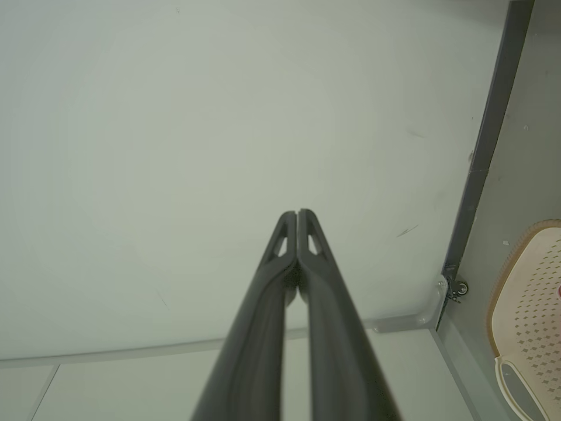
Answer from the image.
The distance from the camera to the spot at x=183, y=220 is 0.643 m.
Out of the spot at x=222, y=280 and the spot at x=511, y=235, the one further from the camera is the spot at x=222, y=280.
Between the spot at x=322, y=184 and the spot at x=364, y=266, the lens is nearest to the spot at x=322, y=184.
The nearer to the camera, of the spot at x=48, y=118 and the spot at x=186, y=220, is the spot at x=48, y=118.
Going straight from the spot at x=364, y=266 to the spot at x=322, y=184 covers 0.290 m.
